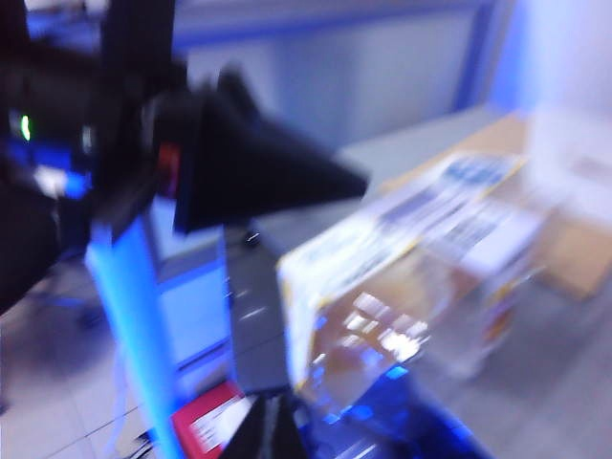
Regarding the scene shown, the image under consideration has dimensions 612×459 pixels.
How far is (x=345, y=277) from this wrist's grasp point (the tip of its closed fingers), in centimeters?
6.2

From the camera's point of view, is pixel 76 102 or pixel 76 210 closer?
pixel 76 210

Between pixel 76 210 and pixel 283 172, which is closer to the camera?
pixel 76 210

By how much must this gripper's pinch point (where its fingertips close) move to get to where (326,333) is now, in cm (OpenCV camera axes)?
(1.4, -0.1, 5.4)

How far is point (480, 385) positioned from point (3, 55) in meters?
0.24

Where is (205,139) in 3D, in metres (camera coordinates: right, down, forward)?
(-0.041, -0.034, 0.168)

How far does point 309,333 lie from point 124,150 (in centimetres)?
9.8

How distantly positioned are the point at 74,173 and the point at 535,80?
0.71 m

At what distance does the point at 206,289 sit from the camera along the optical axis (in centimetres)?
54.4

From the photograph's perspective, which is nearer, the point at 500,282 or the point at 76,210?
the point at 76,210

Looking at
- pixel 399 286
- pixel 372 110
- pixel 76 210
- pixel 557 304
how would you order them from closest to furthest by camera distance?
pixel 76 210 → pixel 399 286 → pixel 557 304 → pixel 372 110

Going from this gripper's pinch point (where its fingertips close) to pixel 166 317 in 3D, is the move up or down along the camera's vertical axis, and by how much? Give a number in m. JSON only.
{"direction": "down", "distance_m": 0.071}

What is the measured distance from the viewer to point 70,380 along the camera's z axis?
3.912 ft

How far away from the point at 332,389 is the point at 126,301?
0.38 metres

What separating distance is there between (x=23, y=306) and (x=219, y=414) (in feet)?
3.68

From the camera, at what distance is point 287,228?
27.5 cm

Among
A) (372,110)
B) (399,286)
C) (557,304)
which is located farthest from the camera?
(372,110)

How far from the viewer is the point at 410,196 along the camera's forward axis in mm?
193

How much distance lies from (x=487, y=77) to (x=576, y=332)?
0.60 meters

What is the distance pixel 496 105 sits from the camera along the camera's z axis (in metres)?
0.75

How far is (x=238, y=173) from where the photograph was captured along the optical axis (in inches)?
7.05

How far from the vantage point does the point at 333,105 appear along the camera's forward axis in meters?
0.55

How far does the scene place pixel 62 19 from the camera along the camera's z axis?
1.045 ft

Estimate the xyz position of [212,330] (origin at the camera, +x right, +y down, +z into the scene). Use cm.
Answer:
(-13.5, 13.9, 59.3)

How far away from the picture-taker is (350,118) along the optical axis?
581 mm

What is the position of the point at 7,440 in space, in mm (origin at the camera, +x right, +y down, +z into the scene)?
(-745, 520, 1056)

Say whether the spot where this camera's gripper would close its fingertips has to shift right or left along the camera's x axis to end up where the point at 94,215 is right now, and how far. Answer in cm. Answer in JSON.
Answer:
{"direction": "left", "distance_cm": 5.6}
